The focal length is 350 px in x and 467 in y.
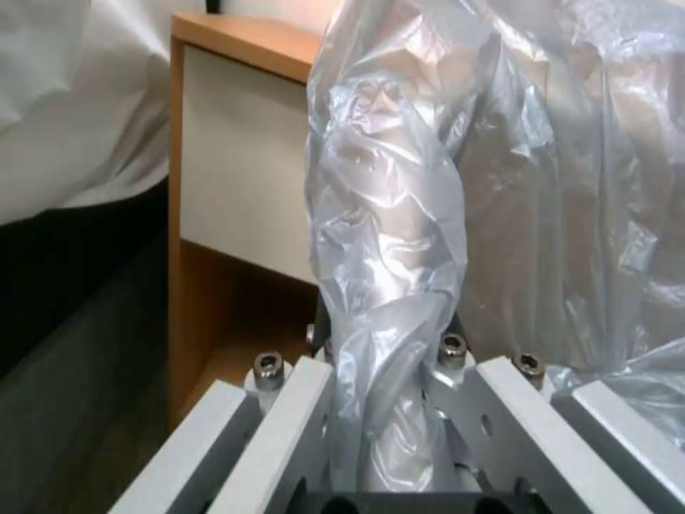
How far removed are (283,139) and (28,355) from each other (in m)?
0.306

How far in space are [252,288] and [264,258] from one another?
0.350 meters

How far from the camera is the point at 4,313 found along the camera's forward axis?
295 mm

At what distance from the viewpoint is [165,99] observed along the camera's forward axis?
1.367 ft

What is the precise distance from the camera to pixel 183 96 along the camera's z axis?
31.6 cm

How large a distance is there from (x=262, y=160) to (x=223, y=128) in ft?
0.136

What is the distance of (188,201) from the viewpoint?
13.84 inches

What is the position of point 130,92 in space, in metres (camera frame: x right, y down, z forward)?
(-0.219, -0.127, 0.353)

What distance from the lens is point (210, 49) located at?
0.299 m

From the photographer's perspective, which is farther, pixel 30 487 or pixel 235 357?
pixel 235 357

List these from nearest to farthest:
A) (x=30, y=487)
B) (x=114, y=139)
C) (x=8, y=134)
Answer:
(x=8, y=134)
(x=114, y=139)
(x=30, y=487)

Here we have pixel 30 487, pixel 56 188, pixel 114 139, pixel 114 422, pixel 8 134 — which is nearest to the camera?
pixel 8 134

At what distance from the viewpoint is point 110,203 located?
372mm

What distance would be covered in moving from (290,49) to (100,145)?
7.50 inches

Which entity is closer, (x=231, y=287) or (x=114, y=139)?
(x=114, y=139)

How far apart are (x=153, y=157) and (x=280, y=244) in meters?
0.191

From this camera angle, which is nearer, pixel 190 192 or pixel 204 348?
pixel 190 192

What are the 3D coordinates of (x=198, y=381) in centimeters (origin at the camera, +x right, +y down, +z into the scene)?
(-21.8, 13.7, 51.5)

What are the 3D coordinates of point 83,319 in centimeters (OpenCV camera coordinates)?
(-30.8, 5.4, 40.5)

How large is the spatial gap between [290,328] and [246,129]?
380 millimetres

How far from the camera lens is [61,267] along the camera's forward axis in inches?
13.32

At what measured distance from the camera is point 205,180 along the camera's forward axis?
1.120 ft

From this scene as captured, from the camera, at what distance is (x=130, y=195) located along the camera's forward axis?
0.377 m
